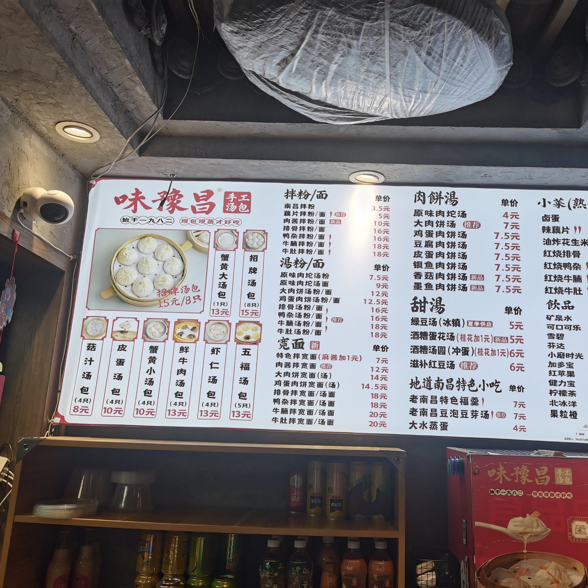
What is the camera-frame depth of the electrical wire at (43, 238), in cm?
157.1
